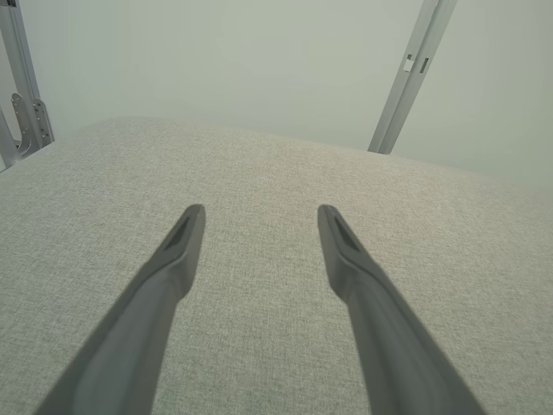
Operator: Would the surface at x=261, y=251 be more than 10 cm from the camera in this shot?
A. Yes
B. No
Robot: A
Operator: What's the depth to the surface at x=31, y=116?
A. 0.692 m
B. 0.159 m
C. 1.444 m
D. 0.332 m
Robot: A
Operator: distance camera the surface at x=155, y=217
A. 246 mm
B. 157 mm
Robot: A
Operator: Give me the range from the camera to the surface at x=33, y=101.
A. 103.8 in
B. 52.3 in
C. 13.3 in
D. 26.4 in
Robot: D
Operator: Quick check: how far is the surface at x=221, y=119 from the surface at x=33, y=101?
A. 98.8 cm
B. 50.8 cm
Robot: B
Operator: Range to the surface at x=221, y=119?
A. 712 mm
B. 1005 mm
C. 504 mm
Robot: A
